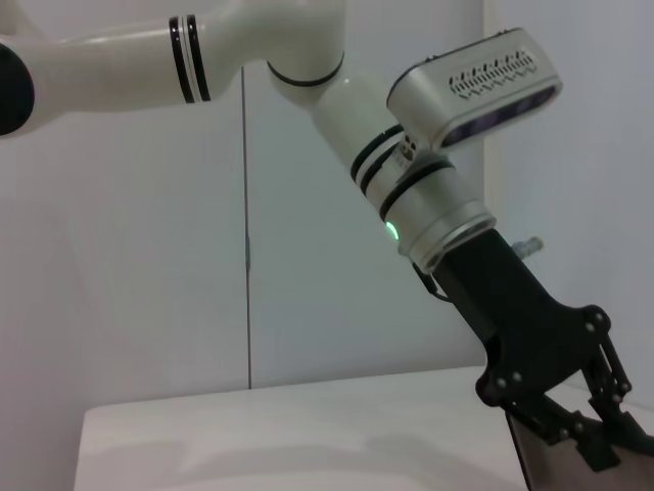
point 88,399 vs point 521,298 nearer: point 521,298
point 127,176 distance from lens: 74.2cm
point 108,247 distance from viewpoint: 74.1cm
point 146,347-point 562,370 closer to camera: point 562,370
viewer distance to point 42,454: 72.4cm
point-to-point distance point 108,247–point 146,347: 13.1cm
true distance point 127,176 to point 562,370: 55.9cm
